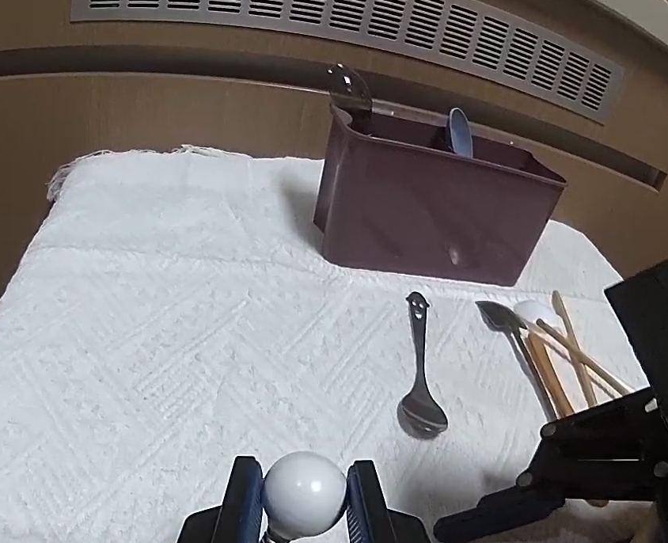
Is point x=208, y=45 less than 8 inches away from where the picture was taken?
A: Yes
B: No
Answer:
B: No
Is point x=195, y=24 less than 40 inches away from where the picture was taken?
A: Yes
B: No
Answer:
A: Yes
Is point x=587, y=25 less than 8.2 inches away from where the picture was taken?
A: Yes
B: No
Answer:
B: No
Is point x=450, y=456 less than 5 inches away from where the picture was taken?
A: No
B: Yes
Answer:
A: No
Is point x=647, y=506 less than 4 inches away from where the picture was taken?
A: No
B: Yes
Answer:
A: No
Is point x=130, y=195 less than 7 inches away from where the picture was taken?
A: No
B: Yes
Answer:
A: No
